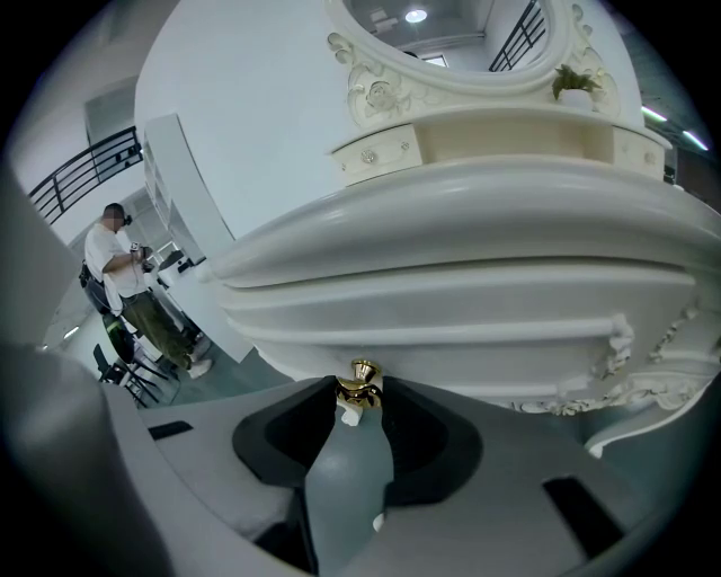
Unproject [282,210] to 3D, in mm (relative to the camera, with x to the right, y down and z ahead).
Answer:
(-343, -362, 675)

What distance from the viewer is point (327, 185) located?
50.7 centimetres

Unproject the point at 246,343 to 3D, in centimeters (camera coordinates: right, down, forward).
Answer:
(-89.2, 40.8, 116.5)

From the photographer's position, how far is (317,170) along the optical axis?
48.4 cm

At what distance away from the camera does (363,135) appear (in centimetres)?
23.4

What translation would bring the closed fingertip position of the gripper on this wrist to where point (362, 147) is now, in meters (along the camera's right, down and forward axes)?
(0.012, -0.310, 0.142)

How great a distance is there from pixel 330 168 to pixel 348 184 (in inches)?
9.09

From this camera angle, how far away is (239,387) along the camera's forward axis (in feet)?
3.050

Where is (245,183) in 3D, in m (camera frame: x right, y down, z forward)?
(-0.563, -0.536, 0.660)

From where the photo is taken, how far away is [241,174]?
0.629 m

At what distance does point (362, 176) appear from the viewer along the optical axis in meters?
0.287

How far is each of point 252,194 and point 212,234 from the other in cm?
56.2

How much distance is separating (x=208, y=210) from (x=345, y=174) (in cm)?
121.8

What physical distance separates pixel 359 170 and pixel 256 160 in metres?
0.607

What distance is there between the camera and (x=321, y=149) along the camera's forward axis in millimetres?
427

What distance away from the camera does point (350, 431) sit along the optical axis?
0.575 metres

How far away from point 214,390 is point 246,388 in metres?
0.382

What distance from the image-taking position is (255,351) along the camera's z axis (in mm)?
1180

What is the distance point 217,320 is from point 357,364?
1.339 metres
